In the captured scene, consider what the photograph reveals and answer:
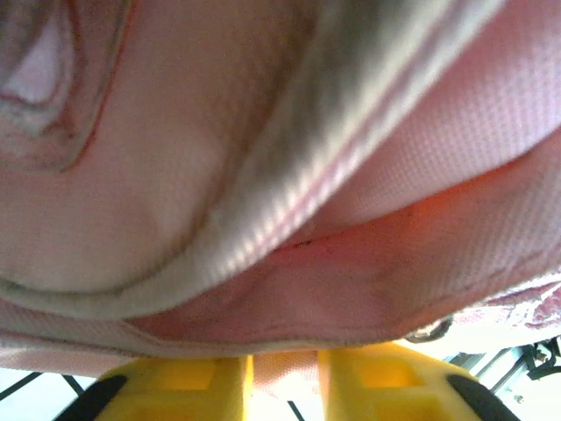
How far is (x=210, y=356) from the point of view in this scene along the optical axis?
0.237 feet

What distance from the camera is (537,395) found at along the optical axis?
389 mm

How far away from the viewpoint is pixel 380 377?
0.07 meters

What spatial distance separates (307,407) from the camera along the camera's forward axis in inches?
10.53

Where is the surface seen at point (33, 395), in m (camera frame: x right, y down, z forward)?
(-0.139, 0.103, 0.195)

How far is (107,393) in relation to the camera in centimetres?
6.3

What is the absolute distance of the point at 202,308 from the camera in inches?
2.91

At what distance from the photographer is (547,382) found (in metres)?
0.39

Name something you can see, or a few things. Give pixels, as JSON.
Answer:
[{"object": "backpack", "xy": [351, 272]}]

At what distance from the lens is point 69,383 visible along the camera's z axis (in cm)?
19.8
